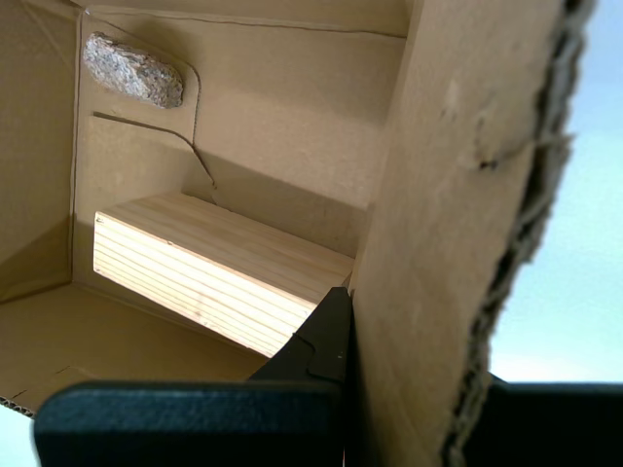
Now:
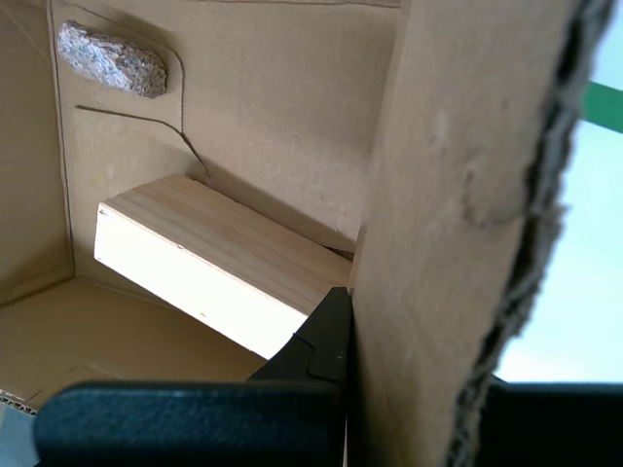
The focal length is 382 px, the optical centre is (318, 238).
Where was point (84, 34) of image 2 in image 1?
[110, 44]
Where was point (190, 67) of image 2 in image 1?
[206, 82]
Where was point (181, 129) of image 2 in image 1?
[192, 141]
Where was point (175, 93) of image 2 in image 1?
[190, 107]
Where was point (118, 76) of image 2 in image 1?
[137, 84]
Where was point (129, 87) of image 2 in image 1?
[147, 95]
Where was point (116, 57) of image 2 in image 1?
[137, 66]
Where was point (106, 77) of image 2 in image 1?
[126, 85]
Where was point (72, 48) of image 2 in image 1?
[97, 57]
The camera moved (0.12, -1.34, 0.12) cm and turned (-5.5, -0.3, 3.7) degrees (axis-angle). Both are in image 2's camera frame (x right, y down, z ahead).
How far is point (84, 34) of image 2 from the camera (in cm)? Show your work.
Same point in image 1: (110, 44)
Lens distortion: small
Without the rotation = (110, 44) rotated by (5.5, 0.3, -3.7) degrees = (87, 11)
Parallax in y = 11 - 34 = -23 px
Pixels from centre = 11 - 238 = -227 px
Depth = (focal length * move down - pixels from centre * move ahead) / parallax = (382 * (-1.34) - (-227) * 0.12) / (-23) = (-511.88 - (-27.24)) / (-23) = -484.64 / (-23) = 21.1 cm
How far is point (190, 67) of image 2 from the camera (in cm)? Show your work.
Same point in image 1: (206, 82)
Lens distortion: small
Without the rotation = (206, 82) rotated by (5.5, 0.3, -3.7) degrees = (192, 46)
Parallax in y = 46 - 67 = -21 px
Pixels from centre = 46 - 238 = -192 px
Depth = (focal length * move down - pixels from centre * move ahead) / parallax = (382 * (-1.34) - (-192) * 0.12) / (-21) = (-511.88 - (-23.04)) / (-21) = -488.84 / (-21) = 23.3 cm
